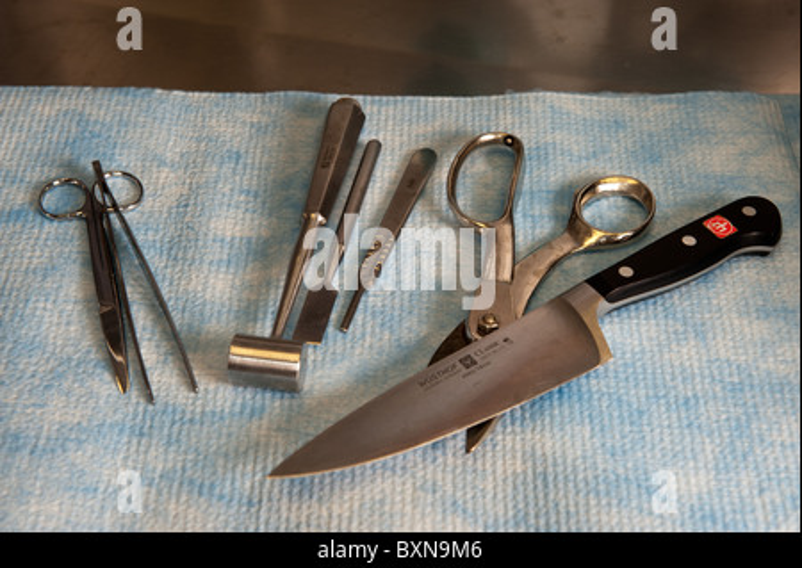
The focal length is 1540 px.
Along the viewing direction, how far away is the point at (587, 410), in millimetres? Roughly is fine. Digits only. 839
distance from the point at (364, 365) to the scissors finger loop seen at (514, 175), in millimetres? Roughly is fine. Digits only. 151
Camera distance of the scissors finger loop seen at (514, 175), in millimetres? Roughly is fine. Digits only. 916
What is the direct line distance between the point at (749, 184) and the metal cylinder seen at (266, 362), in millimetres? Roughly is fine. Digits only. 316
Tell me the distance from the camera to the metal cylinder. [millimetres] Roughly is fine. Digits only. 831
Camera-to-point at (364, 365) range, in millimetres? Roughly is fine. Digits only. 861
